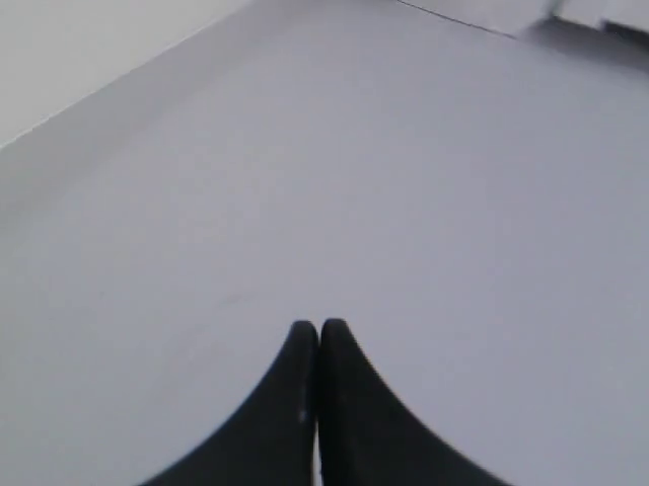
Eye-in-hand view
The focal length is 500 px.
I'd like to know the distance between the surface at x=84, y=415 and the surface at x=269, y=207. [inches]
About 8.4 inches
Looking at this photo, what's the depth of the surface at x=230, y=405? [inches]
About 13.5 inches
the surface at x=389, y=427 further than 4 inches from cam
No
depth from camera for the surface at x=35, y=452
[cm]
About 32.9 centimetres
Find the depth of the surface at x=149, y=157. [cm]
About 49.3 centimetres
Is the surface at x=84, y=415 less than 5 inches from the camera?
No
